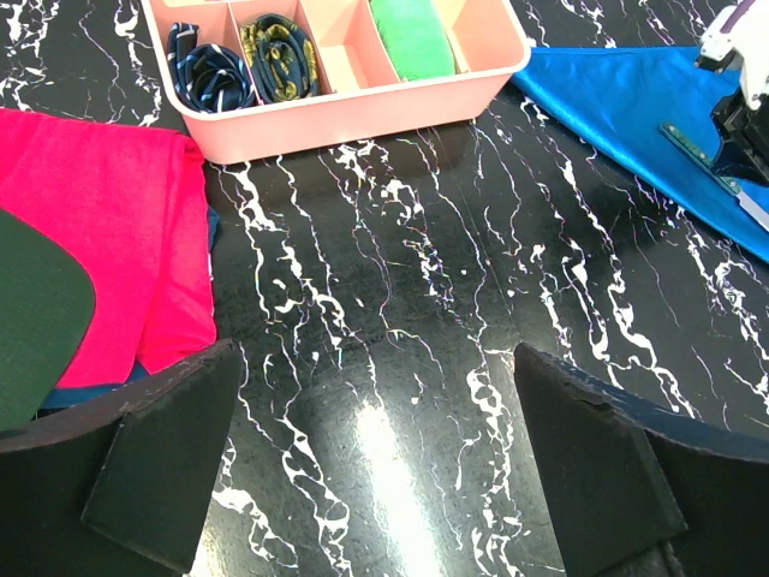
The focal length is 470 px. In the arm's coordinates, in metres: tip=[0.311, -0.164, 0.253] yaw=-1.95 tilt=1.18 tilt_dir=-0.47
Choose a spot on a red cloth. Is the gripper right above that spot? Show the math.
Red cloth: at (115, 192)
Spot straight below the gripper: (319, 405)
Offset right in the image: about -0.165 m
Offset up in the image: about 0.149 m
Image right, in the arm's axes = (cos(yaw), sin(yaw)) = (cos(-1.95), sin(-1.95)) = (-0.370, -0.929)
Image up, in the arm's axes = (-sin(yaw), cos(yaw)) = (0.929, -0.370)
Move = offset right * image right + offset up * image up = -0.165 * (-0.370, -0.929) + 0.149 * (0.929, -0.370) = (0.199, 0.098) m
Goal = tip + move = (0.311, -0.164) + (0.199, 0.098) = (0.510, -0.066) m
Length of the move = sqrt(0.199^2 + 0.098^2) = 0.222 m
Lined up (within 0.02 m)? 0.222 >= 0.02, so no
